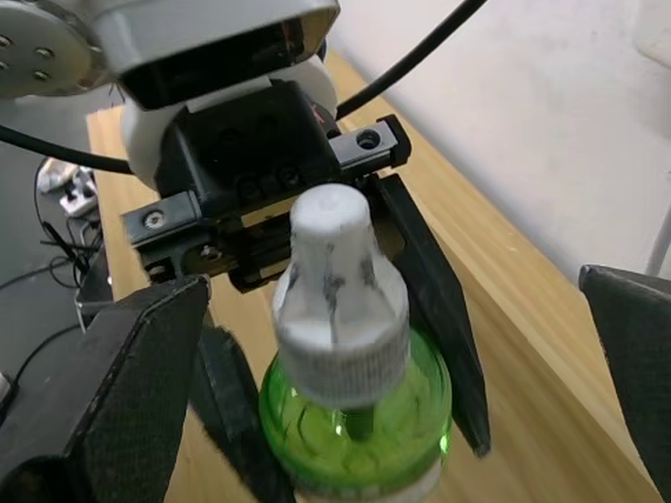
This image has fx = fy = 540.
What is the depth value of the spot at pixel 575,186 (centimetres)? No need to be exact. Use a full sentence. The spot at pixel 575,186 sits 36 cm from the camera.
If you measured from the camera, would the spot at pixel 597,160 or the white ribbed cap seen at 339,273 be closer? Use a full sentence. Checking the spot at pixel 597,160 against the white ribbed cap seen at 339,273, the one with less depth is the white ribbed cap seen at 339,273.
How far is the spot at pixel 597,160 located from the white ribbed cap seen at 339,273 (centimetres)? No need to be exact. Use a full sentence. The spot at pixel 597,160 and the white ribbed cap seen at 339,273 sit about 29 cm from each other.
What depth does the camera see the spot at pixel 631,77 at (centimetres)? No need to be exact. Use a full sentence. The spot at pixel 631,77 appears at a camera distance of 28 cm.
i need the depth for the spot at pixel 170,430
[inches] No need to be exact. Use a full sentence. The z-distance from the camera to the spot at pixel 170,430 is 3 in.
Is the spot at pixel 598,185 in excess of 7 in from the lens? Yep.
